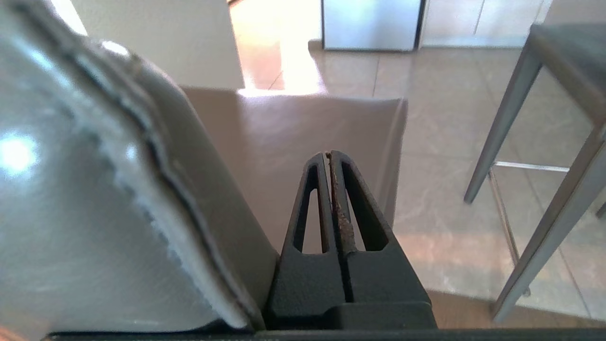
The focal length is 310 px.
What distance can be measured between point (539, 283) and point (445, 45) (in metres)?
1.80

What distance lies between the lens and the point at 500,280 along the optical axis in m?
0.85

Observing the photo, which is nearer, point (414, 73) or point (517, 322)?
point (517, 322)

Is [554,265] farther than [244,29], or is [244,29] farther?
[244,29]

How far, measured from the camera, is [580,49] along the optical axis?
0.60 m

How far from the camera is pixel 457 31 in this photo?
6.797 ft

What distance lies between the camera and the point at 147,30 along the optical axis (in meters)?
0.68

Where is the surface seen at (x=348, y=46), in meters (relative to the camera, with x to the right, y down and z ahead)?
(0.307, -0.908, 2.191)

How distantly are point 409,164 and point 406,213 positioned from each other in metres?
0.27

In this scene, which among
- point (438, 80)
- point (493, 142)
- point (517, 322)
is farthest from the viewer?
point (438, 80)

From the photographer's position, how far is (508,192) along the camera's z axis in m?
1.10

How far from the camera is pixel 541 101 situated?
1.54 metres

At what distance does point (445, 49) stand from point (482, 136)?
0.99 metres

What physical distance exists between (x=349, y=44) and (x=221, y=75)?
1.46m

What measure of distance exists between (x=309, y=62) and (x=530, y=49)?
55.61 inches

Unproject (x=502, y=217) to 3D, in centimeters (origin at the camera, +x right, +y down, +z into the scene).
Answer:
(64.5, 14.8, 99.3)

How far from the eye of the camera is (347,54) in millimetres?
2047

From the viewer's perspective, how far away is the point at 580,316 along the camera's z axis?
778mm

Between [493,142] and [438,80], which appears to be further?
[438,80]

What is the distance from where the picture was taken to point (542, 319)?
0.78 m

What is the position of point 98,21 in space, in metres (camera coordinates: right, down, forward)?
(-0.392, -0.284, 0.568)

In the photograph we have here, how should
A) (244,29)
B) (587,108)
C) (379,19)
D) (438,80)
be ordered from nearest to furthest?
(587,108) < (438,80) < (379,19) < (244,29)

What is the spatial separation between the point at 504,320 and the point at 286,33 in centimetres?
227.8
